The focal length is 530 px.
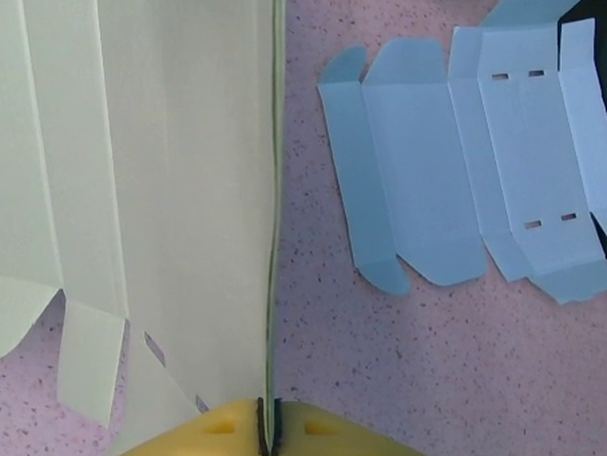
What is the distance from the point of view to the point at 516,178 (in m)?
0.509

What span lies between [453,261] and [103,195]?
1.091ft

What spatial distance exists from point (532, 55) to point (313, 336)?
0.359 meters

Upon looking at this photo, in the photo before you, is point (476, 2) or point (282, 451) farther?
point (476, 2)

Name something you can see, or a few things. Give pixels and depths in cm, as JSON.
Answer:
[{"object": "blue blank", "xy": [477, 165], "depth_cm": 48.9}]

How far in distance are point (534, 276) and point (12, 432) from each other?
43.6cm

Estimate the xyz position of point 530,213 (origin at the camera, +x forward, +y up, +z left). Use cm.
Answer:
(51.2, 1.4, -21.4)

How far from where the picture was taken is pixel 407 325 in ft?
1.405

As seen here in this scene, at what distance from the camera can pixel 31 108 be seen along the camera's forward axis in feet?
0.601

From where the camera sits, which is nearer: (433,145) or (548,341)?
(433,145)

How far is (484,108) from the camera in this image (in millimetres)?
503

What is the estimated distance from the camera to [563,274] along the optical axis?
50.2cm

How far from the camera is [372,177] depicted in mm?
428

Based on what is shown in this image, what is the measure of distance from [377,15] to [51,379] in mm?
380

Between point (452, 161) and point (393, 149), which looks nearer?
point (393, 149)

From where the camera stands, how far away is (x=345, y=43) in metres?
0.436

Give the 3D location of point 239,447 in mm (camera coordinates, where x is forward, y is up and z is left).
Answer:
(71, -30, 9)

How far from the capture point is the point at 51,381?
0.967 feet
